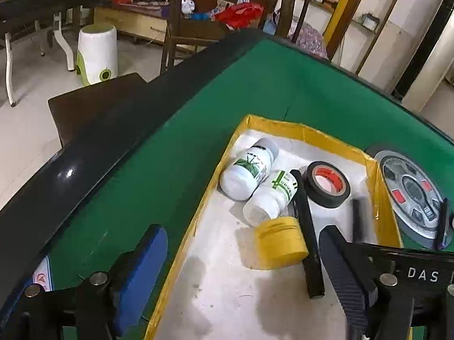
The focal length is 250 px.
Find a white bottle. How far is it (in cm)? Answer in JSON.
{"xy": [241, 178], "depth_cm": 22.9}
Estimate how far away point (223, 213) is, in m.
0.228
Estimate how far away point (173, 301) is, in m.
0.161
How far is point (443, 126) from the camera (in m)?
1.547
